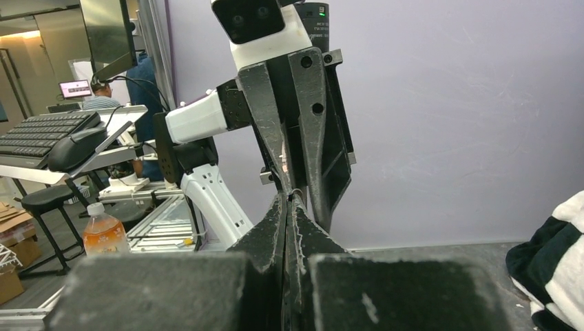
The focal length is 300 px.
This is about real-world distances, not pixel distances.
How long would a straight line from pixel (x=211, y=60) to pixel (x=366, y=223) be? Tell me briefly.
Straight line: 56.3 cm.

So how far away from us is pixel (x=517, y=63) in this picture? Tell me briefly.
Looks like 63.2 cm.

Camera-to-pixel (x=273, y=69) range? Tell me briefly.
20.4 cm from the camera.

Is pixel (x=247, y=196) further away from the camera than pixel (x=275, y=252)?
Yes

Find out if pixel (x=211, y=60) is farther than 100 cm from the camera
No

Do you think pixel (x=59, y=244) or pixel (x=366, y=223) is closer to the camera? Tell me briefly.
That's pixel (x=366, y=223).

